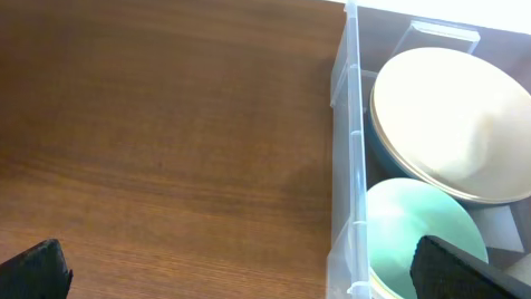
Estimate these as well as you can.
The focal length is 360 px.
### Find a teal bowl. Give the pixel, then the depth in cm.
(411, 234), 37.7 centimeters

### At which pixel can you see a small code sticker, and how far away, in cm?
I can't find the small code sticker in this picture.

